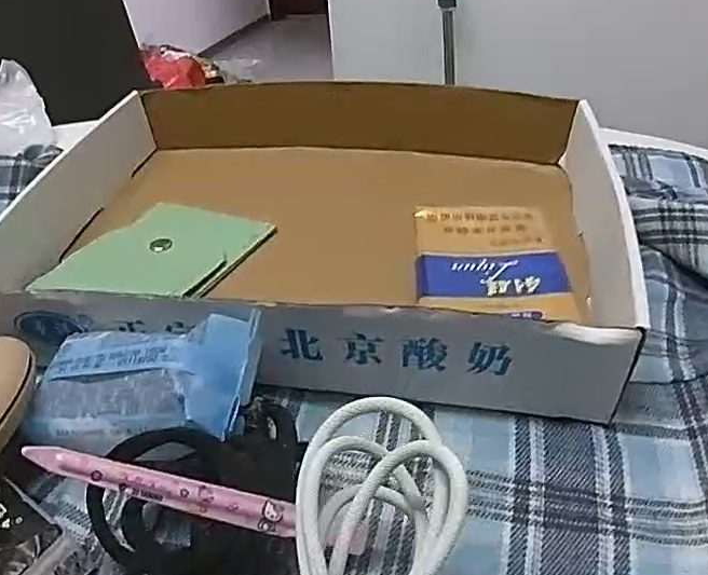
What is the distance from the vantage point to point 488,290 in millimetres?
224

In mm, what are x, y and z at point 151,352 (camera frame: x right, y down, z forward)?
(-55, 16, 174)

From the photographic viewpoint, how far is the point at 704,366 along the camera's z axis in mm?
215

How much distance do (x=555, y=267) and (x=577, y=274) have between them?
0.123 feet

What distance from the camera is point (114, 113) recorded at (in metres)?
0.330

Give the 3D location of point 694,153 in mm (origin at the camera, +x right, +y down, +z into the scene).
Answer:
(223, -102, 398)

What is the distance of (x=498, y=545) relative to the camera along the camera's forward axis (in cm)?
16.5

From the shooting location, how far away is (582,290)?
0.253 meters

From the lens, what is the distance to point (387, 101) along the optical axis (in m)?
0.337

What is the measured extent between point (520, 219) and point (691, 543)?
13.9cm

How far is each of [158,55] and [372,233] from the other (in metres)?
2.411

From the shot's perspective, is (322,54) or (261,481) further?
(322,54)

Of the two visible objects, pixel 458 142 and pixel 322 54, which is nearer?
pixel 458 142

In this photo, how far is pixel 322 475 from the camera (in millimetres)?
133

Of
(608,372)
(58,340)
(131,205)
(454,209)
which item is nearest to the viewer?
(608,372)

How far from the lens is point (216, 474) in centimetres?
15.3

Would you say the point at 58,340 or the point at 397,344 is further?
the point at 58,340

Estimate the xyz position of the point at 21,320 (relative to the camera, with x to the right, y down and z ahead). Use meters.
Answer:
(-0.117, 0.007, 0.216)

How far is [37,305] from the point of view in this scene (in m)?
0.210

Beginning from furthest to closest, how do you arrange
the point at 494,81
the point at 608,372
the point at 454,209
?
the point at 494,81
the point at 454,209
the point at 608,372

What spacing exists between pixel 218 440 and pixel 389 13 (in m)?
1.295

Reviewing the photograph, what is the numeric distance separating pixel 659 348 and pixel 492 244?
0.242 feet
